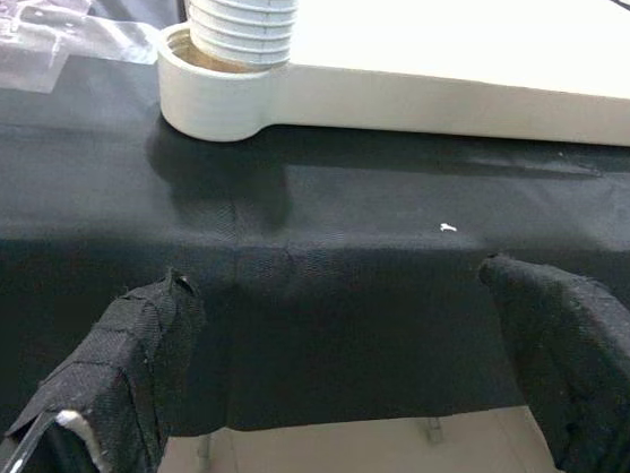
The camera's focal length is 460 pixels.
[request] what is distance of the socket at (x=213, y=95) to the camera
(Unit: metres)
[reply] Around 0.206 m
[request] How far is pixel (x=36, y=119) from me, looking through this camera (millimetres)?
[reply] Around 207 mm
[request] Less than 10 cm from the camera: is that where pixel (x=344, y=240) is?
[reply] Nope
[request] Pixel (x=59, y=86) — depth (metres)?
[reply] Around 0.229 m
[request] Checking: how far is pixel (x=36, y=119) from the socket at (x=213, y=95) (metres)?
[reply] Around 0.082 m
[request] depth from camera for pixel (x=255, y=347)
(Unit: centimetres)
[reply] Around 21.7 cm
